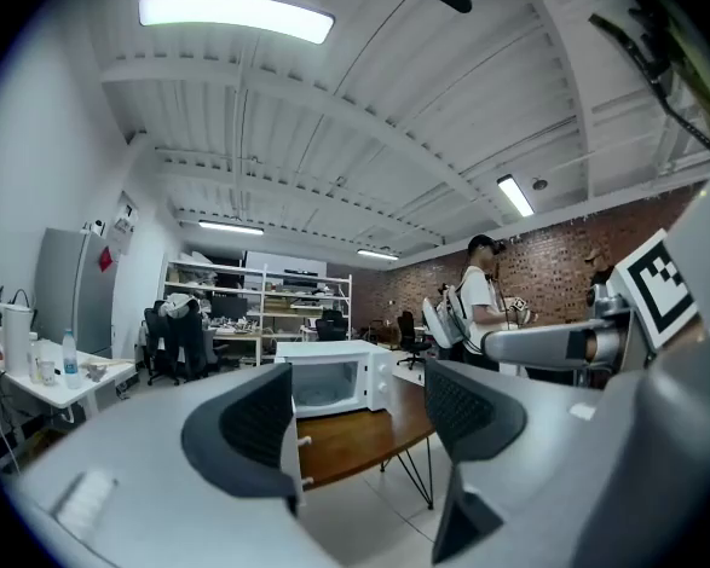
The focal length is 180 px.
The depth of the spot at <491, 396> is 6.9 cm.
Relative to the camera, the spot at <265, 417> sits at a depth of 7.4 cm.
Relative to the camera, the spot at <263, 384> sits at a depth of 7.7 cm.
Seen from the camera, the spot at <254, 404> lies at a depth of 7.0 cm.
